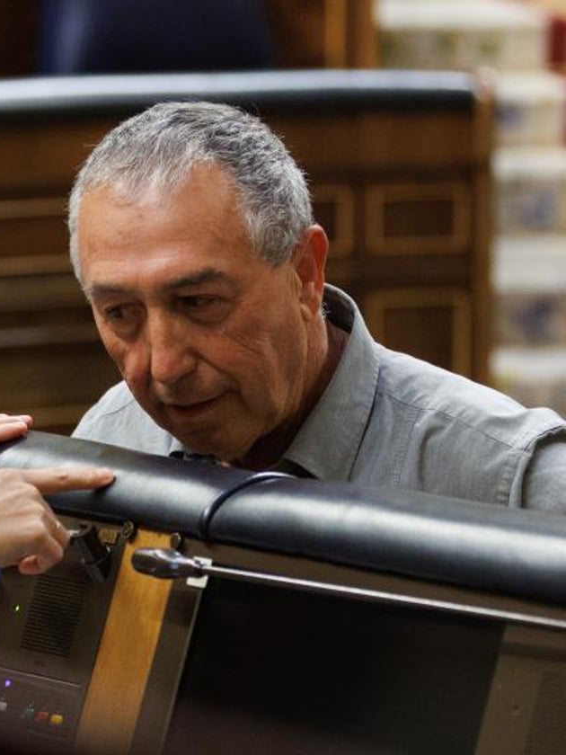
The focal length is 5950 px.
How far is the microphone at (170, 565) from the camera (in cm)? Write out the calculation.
Edges: (131, 556), (206, 574)
Real span across the line of sight ≈ 5.5 cm
Span in the image = sqrt((206 - 131)^2 + (574 - 556)^2) = 77 px
Depth = focal length * real span / span in the image = 5950 * 5.5 / 77 = 425.0 cm
